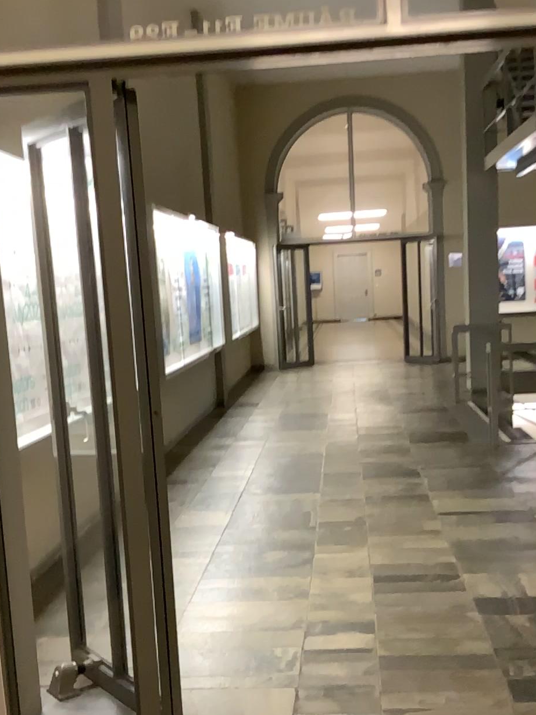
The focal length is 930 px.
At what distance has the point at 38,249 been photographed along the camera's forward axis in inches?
134

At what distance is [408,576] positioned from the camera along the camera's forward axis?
4487 mm

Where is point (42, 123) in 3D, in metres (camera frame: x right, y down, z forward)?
(-0.84, -0.87, 3.52)

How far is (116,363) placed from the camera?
9.46 ft

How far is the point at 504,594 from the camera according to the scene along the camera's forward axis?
4.16 m

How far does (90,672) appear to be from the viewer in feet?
11.4

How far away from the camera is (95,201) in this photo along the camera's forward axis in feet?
9.04

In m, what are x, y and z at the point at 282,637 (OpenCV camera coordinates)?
(0.06, 1.18, 3.86)

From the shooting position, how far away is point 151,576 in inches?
119

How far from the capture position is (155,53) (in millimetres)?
2685

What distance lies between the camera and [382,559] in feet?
15.7

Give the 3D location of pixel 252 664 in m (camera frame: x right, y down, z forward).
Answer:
(-0.06, 1.21, 3.60)
